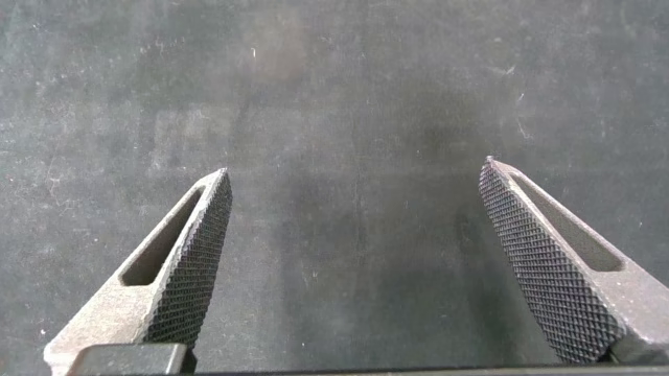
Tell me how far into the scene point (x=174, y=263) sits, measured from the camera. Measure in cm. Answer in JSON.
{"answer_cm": 8.1}
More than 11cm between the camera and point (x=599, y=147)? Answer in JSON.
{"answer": true}
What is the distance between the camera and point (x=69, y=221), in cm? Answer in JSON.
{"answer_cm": 18.9}
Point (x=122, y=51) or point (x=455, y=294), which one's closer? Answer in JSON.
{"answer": "point (x=455, y=294)"}
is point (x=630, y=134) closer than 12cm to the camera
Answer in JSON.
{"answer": false}
